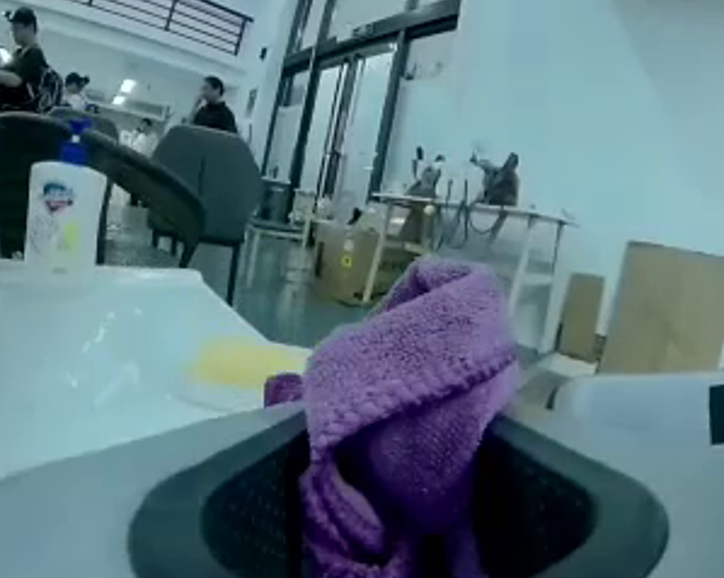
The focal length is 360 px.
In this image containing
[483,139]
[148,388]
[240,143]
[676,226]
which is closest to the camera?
[148,388]

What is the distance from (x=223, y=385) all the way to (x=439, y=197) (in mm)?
1717

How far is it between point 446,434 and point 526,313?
2088 mm

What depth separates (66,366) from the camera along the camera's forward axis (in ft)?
0.843

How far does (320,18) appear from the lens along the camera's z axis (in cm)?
427.4

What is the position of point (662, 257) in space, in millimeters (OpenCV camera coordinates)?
(1579, -106, 1578)

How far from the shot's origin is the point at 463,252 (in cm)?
216.0

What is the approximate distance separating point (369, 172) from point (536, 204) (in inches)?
79.22

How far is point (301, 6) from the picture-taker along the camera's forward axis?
15.012 ft

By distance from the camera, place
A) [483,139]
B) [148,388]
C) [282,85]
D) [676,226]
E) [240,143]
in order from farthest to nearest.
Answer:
[282,85] → [483,139] → [676,226] → [240,143] → [148,388]

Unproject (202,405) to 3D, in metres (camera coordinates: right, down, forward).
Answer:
(-0.113, 0.085, 0.253)

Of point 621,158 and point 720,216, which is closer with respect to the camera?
point 720,216

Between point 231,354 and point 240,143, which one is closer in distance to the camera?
point 231,354

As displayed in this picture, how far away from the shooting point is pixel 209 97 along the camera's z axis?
2.889 metres

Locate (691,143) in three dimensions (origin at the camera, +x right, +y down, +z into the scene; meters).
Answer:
(1.760, -0.705, 1.405)

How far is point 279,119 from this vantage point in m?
4.889

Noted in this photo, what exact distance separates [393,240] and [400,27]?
2.461 metres

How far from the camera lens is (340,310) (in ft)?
7.381

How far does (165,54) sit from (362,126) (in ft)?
11.733

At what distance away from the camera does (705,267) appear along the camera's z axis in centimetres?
141.7

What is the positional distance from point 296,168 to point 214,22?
10.115 feet

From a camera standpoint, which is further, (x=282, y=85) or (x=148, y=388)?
(x=282, y=85)

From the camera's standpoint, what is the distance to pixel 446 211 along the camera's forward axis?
1767 mm
